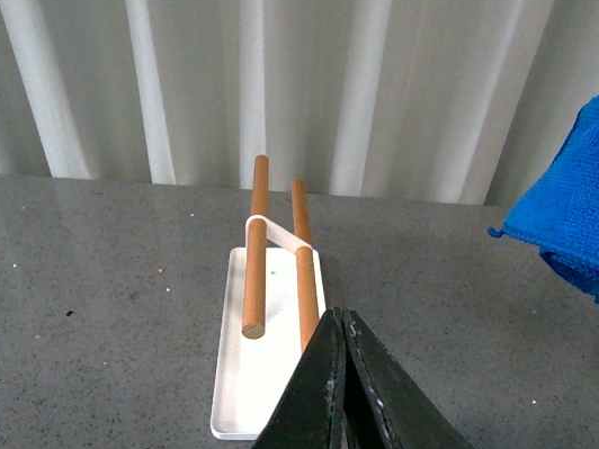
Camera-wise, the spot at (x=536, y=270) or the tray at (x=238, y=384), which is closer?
the tray at (x=238, y=384)

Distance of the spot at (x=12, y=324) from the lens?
17.5 in

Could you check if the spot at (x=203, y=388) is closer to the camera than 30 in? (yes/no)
yes

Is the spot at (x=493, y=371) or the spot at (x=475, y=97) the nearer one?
the spot at (x=493, y=371)

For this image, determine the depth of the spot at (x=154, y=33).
21.8 in

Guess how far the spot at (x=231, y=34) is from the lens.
23.5 in

